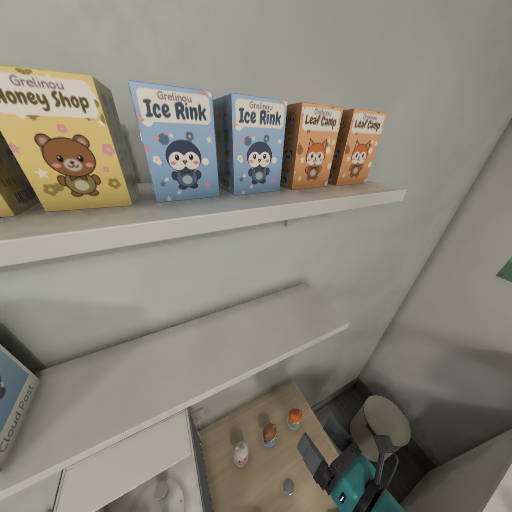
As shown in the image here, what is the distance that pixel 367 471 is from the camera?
1.217 feet

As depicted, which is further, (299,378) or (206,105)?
(299,378)

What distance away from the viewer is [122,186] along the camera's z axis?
7.29 inches

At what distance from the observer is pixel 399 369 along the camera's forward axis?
127.2 cm

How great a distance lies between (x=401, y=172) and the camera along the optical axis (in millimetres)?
562

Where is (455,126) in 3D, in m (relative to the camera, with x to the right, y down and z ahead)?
(0.593, -0.385, 0.569)

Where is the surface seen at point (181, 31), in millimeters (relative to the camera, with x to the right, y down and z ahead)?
(-93, -280, 239)

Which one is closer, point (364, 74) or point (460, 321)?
point (364, 74)

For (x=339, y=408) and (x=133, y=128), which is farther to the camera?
(x=339, y=408)

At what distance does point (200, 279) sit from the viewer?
43.2cm

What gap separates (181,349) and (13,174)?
360 millimetres

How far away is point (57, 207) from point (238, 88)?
287 mm

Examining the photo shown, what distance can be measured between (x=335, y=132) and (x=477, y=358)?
51.68 inches

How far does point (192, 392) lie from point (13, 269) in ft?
1.089

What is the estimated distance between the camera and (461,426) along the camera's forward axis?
3.354 feet

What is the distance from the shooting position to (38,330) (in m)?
0.334

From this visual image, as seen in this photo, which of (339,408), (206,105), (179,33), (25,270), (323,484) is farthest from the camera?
(339,408)

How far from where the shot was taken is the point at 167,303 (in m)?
0.425

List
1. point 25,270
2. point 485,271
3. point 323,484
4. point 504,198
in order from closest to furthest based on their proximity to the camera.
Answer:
point 25,270
point 323,484
point 504,198
point 485,271

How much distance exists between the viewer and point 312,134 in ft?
0.812

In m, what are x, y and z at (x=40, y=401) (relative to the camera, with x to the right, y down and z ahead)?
(-0.359, 0.242, 0.319)

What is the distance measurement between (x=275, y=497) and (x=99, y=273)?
90.3 centimetres

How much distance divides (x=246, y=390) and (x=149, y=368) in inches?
23.25
